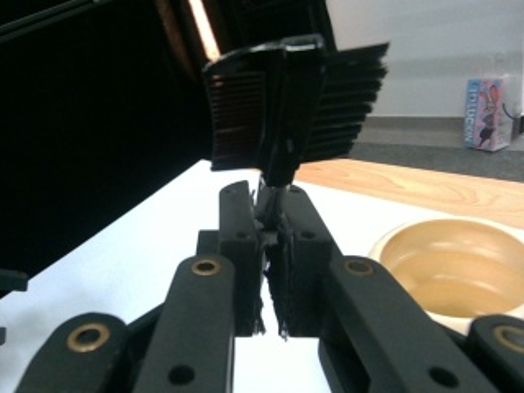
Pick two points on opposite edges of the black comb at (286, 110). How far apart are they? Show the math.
Actual size ≈ 3.3 cm
Edge pixels: (212, 117), (370, 104)
Size in the image = √((370 - 212)² + (117 - 104)²) = 159 px
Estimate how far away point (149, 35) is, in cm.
126.1
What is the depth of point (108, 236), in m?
0.579
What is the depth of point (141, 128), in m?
1.305
